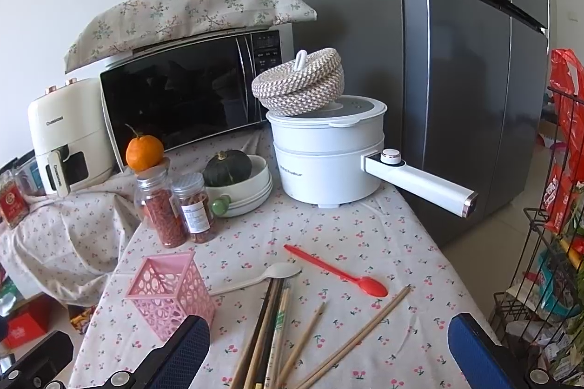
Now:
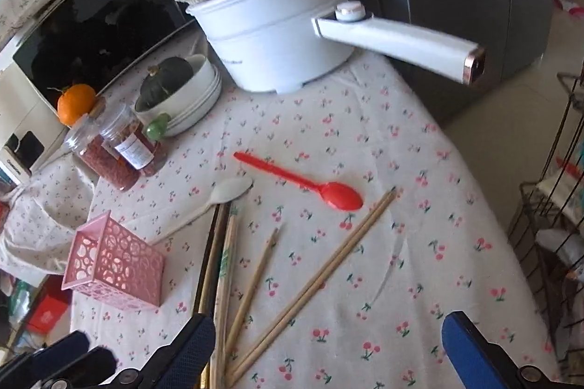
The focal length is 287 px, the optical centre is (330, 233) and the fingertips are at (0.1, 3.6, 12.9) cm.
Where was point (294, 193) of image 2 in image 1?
[335, 281]
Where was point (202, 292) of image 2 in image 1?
[258, 338]
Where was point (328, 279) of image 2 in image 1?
[363, 339]
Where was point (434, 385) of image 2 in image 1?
out of view
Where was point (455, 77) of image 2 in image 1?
[457, 212]
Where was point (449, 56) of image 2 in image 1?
[454, 198]
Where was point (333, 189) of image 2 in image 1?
[365, 282]
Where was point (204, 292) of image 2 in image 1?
[260, 338]
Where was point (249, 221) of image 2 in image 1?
[299, 295]
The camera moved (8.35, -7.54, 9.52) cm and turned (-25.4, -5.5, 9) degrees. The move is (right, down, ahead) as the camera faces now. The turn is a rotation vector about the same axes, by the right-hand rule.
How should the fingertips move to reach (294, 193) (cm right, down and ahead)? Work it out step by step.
Same point in image 1: (335, 281)
Lens distortion: small
Without the rotation = (335, 281) rotated by (25.4, 5.5, -9) degrees = (361, 148)
Shift in x = 361 − 294 = 67 px
Pixels from centre = 361 − 330 = 31 px
Depth = (focal length × move right − pixels from centre × move ahead) ÷ shift = (287 × 8.35 − 31 × 9.52) ÷ 67 = (2396.45 − 295.12) ÷ 67 = 2101.33 ÷ 67 = 31.4 cm
Right of the camera = (x − centre x) × depth ÷ focal length = (294 − 330) × 31.4 ÷ 287 = -3.9 cm
Down from the camera = (y − centre y) × depth ÷ focal length = (193 − 233) × 31.4 ÷ 287 = -4.4 cm
From the fingertips = (right, down, depth) − fingertips = (-3.9, -4.4, 31.4) − (0.1, 3.6, 12.9) = (-4.0, -8.0, 18.5) cm
Between the fingers? no
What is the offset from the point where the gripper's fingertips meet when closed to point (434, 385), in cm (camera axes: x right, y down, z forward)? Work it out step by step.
Same point in image 1: out of view, so can't triangulate
Depth ≈ 18.5 cm
Right of the camera ≈ 7.9 cm
Down from the camera ≈ 11.5 cm
From the fingertips = (right, down, depth) − fingertips = (7.9, 11.5, 18.5) − (0.1, 3.6, 12.9) = (7.8, 7.9, 5.6) cm
Between the fingers? no
